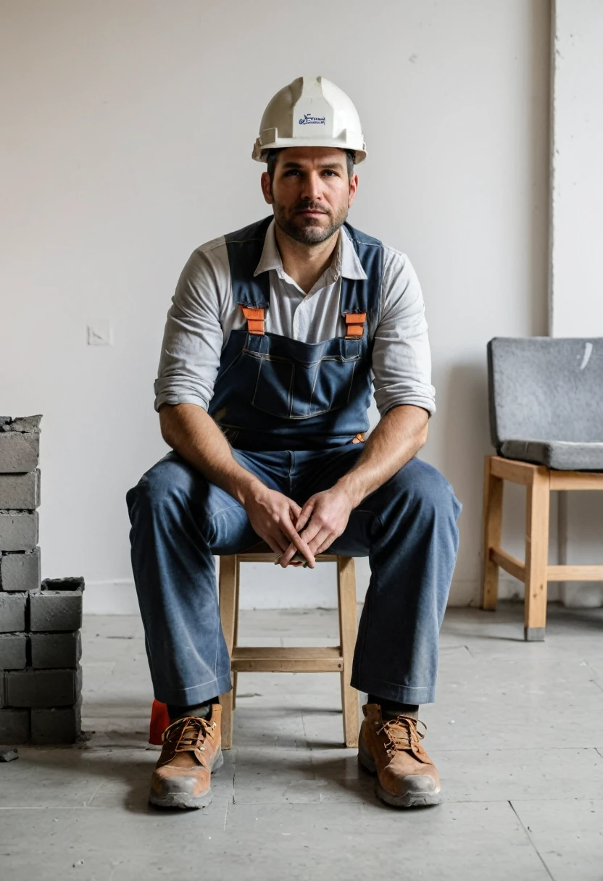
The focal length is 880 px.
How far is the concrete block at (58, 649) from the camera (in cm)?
188.8
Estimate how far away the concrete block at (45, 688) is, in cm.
188.4
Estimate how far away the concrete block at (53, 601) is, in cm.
188.7
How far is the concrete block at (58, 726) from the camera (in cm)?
189.7
